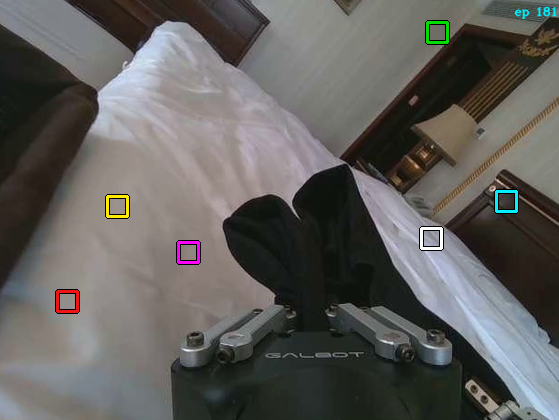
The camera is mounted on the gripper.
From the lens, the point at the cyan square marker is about 87.8 in away.
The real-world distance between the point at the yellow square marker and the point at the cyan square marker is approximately 97.8 in.
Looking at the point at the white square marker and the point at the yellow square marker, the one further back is the point at the white square marker.
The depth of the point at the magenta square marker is 13.0 in.
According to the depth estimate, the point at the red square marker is 8.1 in from the camera.
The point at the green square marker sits 136.6 in from the camera.
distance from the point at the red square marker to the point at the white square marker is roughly 53.6 in
